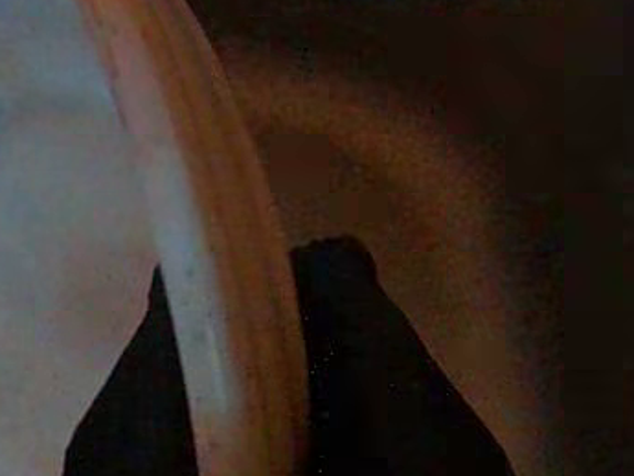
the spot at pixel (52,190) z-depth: 11.9 centimetres
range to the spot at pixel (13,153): 12.1 centimetres
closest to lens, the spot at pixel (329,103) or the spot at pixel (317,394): The spot at pixel (317,394)
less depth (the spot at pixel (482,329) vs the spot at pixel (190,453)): The spot at pixel (190,453)
